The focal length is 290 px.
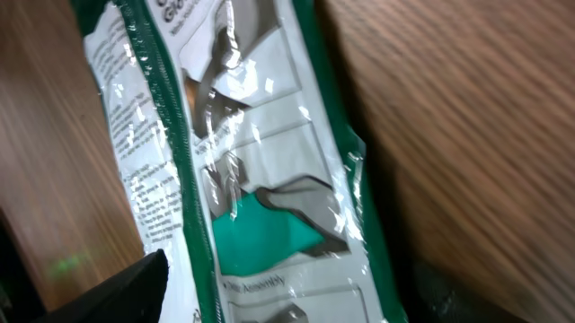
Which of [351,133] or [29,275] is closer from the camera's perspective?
[351,133]

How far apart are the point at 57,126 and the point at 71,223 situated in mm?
74

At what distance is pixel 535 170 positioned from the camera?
0.079 m

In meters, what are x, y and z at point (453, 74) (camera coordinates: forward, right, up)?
(0.086, 0.050, 0.025)

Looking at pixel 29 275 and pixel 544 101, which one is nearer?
pixel 544 101

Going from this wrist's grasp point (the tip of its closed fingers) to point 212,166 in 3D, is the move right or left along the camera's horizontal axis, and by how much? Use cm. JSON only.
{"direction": "left", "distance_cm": 2.6}

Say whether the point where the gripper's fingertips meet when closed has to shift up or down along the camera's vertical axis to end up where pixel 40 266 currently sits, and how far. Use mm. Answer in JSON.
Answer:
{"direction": "down", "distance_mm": 64}

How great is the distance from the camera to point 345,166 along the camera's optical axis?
0.082 meters

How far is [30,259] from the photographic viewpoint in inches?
10.82

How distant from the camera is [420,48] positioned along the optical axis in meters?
0.089

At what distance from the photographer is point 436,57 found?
8.7cm

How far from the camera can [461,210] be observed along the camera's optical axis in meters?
0.090

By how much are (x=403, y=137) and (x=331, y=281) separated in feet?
0.165

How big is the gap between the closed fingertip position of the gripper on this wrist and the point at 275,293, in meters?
0.009

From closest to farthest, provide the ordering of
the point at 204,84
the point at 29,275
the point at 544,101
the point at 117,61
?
the point at 544,101 < the point at 204,84 < the point at 117,61 < the point at 29,275

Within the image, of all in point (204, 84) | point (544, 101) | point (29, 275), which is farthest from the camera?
point (29, 275)

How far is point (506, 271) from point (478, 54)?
0.065 m

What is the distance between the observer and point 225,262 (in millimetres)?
102

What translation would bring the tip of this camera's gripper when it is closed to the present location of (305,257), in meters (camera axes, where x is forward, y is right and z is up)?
(-0.010, 0.006, 0.007)

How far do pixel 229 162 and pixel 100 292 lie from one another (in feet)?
0.163

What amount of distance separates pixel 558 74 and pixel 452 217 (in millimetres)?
47

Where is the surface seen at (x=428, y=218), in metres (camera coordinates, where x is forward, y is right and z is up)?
(0.095, 0.047, -0.019)

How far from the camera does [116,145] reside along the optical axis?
0.154 metres

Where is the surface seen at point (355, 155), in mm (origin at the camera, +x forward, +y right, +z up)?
(83, 20, 1)

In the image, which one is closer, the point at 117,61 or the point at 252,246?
the point at 252,246

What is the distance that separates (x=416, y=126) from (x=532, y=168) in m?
0.032

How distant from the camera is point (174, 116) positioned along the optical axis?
0.392 feet
